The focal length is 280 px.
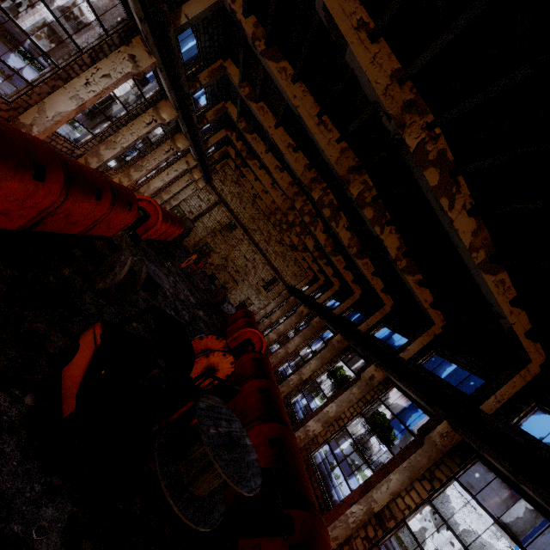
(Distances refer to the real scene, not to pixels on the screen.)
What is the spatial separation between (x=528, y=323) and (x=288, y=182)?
640 inches

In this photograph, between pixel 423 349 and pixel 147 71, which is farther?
pixel 423 349

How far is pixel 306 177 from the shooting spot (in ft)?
54.0

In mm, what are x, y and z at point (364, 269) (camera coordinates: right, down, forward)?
(5781, -360, 17703)

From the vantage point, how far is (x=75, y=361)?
548cm

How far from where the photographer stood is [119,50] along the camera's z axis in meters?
10.3

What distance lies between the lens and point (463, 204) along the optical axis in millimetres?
8320

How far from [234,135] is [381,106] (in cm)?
1915

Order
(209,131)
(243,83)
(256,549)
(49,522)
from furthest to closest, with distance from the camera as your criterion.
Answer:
(209,131), (243,83), (256,549), (49,522)

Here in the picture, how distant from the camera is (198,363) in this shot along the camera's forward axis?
31.8 ft

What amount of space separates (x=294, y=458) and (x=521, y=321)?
8.56m

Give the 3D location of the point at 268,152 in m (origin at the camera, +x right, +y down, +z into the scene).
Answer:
(-0.47, -9.01, 20.23)

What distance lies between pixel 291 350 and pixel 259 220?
1793cm

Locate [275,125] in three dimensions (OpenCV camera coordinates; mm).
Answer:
(24, -8486, 15562)

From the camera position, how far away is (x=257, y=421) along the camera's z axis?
9.12 meters

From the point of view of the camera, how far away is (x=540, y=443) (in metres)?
7.89

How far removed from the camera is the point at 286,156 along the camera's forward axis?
53.0ft

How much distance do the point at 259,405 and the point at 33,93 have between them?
13698 mm

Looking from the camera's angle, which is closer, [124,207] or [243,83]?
[124,207]

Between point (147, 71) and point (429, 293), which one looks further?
point (429, 293)

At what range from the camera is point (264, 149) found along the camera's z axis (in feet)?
66.4

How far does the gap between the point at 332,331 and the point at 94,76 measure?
1935cm

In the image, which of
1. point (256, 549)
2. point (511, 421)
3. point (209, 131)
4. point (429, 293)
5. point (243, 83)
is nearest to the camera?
point (256, 549)
